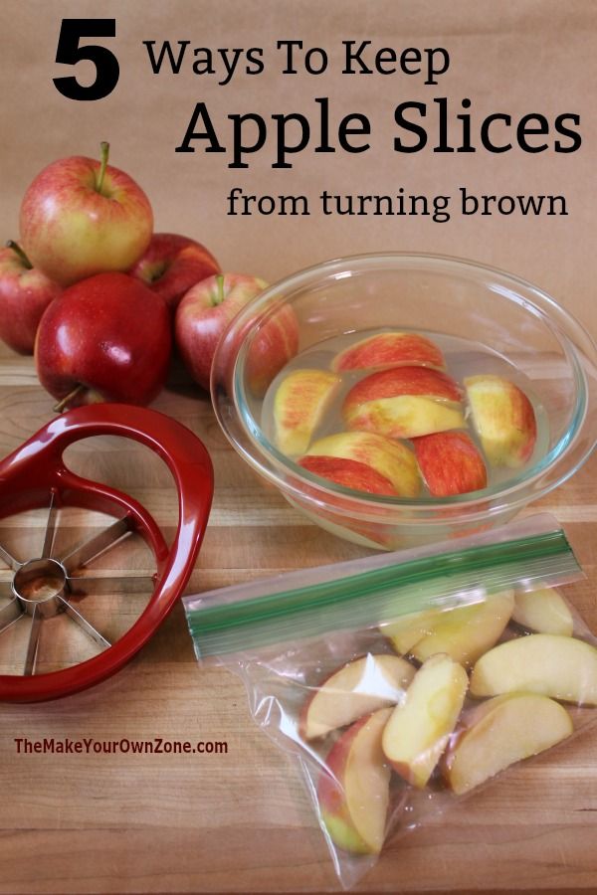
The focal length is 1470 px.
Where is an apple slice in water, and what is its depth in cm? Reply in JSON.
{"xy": [404, 403], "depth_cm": 71.8}
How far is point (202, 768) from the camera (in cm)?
63.3
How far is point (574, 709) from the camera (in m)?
0.63
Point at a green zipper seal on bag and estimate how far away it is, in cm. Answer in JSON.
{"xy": [381, 595], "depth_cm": 65.7}
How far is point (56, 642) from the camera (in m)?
0.67
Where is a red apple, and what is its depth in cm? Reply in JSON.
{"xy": [84, 219], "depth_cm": 77.3}
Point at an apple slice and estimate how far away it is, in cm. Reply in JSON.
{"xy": [357, 787], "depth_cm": 60.5}
